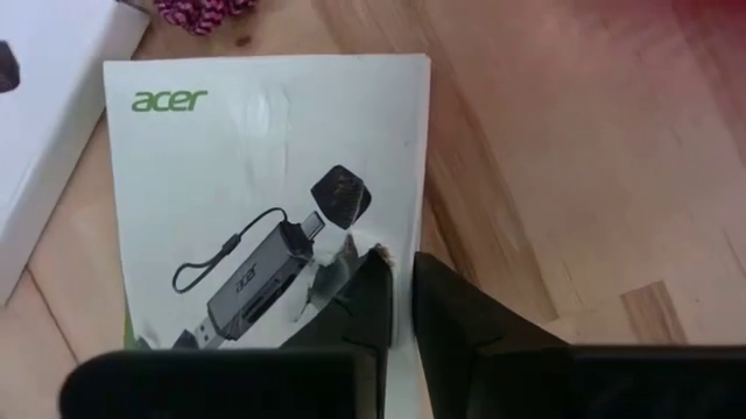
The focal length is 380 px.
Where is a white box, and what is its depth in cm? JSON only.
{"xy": [269, 198], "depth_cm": 10.1}
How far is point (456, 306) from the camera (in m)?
0.07
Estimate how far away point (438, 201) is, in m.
0.10
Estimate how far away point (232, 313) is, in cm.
10.5
